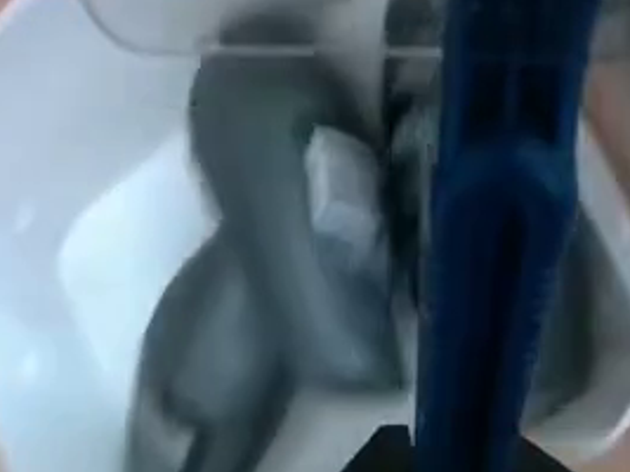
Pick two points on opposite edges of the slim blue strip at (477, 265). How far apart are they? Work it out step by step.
Physical size ≈ 1.0 cm
Endpoints: (426, 261), (555, 273)
Size in the image = sqrt((555 - 426)^2 + (273 - 261)^2) = 130 px
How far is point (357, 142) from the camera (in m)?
0.176
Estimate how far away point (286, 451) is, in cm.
23.4
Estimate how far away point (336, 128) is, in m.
0.174
